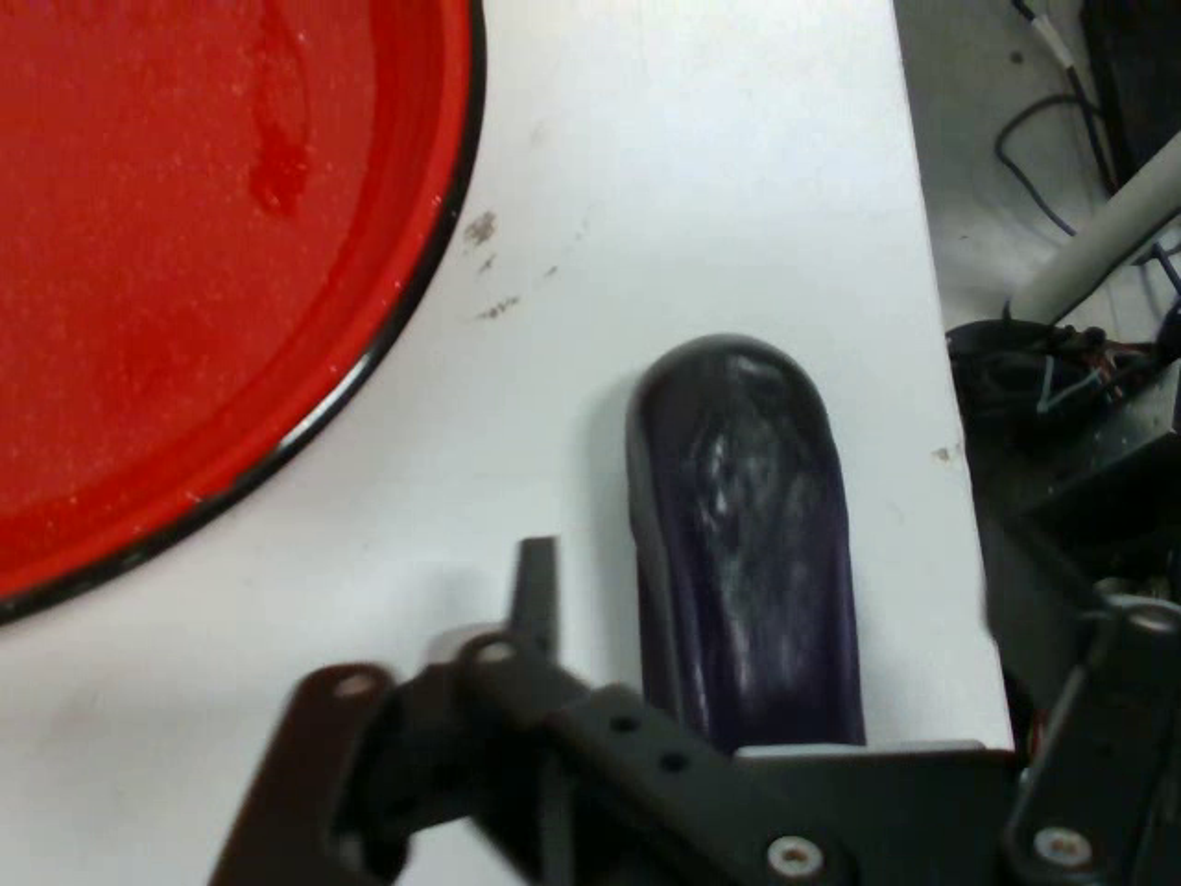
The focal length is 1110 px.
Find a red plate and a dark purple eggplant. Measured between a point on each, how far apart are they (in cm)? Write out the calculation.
Red plate: at (235, 176), depth ≈ 25.5 cm
Dark purple eggplant: at (740, 517), depth ≈ 21.2 cm
Offset across the image ≈ 13.2 cm
Depth offset = 25.5 - 21.2 = 4.3 cm
Total distance = sqrt(offset across the image^2 + depth offset^2) = sqrt(13.2^2 + 4.3^2) = 13.9 cm
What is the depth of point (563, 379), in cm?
24.9
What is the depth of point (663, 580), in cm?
21.1
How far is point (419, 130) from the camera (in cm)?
23.1
